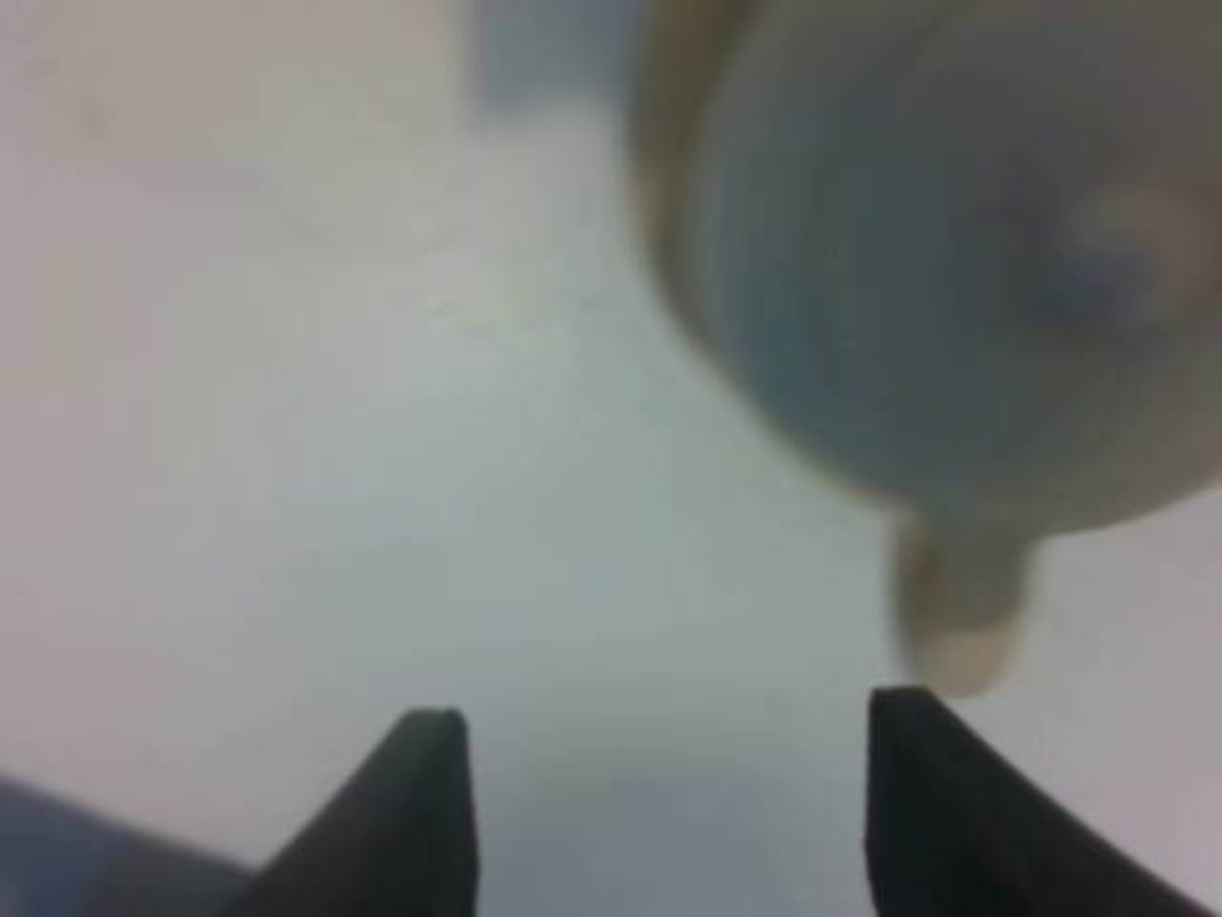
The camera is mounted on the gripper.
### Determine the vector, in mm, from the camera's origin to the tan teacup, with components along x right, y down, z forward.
(52, -40, 187)

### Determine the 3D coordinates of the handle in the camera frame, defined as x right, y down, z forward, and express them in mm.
(65, 20, 214)

